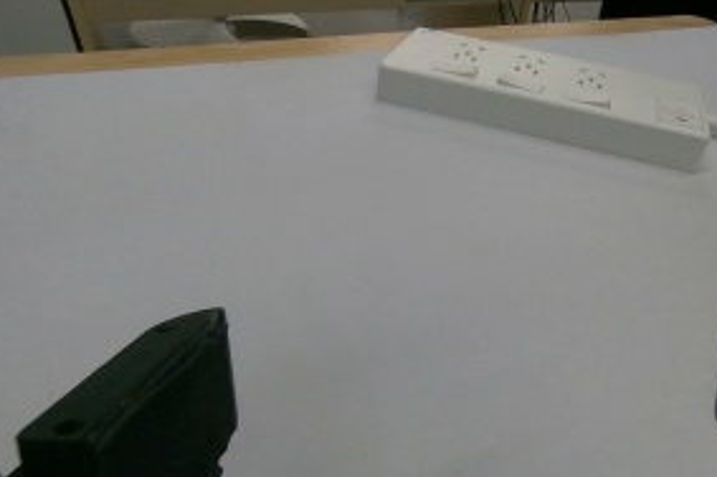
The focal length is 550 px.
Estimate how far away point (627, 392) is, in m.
0.21
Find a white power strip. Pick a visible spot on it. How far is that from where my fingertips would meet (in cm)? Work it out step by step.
Where the fingertips would meet: at (465, 333), depth ≈ 11.4 cm
White power strip: at (616, 112), depth ≈ 34.0 cm
Ahead = object depth - fingertip depth = 34.0 - 11.4 = 22.6 cm
Right of the fingertips ≈ 11.3 cm
Down from the fingertips ≈ -12.2 cm
Straight-line distance = sqrt(ahead^2 + right^2 + down^2) = sqrt(22.6^2 + 11.3^2 + (-12.2)^2) = 28.1 cm
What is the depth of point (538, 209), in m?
0.30
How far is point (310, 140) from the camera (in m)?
0.33
